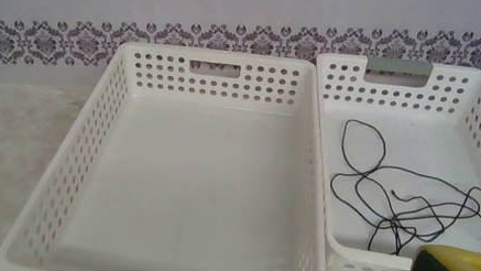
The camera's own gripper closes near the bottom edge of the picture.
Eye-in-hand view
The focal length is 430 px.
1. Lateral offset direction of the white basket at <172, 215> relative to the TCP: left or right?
left
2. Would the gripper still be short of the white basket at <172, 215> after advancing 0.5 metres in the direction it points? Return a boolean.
false
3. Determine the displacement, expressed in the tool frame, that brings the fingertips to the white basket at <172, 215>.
0.023 metres to the left, then 0.236 metres down, then 0.295 metres forward
